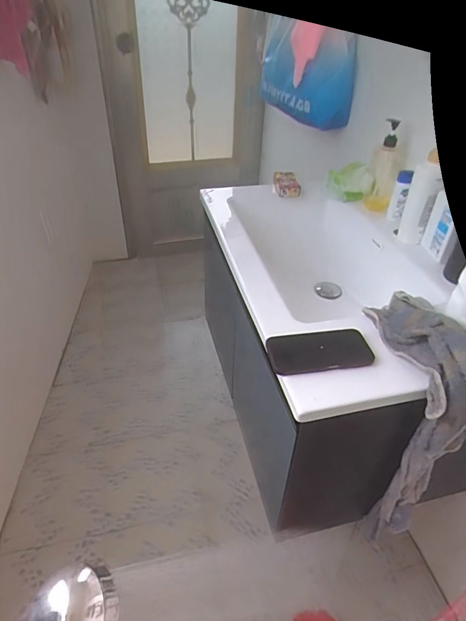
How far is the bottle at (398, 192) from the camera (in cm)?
93.6
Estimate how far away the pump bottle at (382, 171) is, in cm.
99.3
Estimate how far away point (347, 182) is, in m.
1.040
